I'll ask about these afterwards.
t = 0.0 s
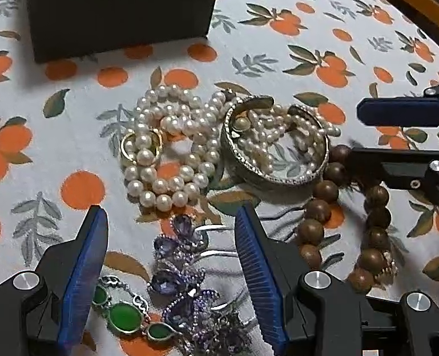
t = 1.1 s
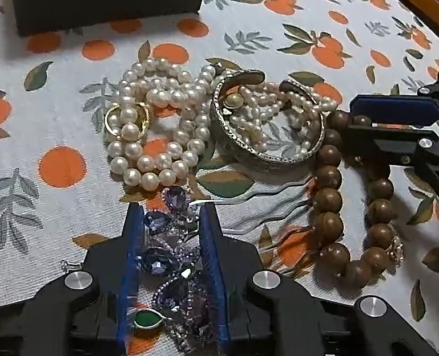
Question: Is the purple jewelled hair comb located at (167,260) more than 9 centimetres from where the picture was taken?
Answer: yep

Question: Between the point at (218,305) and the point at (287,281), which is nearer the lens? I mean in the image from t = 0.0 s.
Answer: the point at (287,281)

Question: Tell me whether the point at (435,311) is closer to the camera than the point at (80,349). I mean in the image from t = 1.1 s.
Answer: nope

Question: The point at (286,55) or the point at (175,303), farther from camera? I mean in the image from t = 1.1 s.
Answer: the point at (286,55)

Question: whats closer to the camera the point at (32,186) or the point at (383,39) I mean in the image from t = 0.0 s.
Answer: the point at (32,186)

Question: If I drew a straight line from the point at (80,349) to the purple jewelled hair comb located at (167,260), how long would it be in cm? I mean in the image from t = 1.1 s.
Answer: 5.5 centimetres

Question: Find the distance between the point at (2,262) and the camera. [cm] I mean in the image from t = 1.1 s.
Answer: 11.4 centimetres

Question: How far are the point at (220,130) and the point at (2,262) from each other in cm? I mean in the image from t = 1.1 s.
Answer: 11.4 centimetres

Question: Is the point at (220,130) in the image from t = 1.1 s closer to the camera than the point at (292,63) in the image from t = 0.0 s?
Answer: yep

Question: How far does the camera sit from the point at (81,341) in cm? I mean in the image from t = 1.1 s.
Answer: 6.6 centimetres

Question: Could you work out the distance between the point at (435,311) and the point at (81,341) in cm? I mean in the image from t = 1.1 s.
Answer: 17.0 centimetres

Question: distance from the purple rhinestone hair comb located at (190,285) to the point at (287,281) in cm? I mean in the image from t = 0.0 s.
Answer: 5.7 centimetres

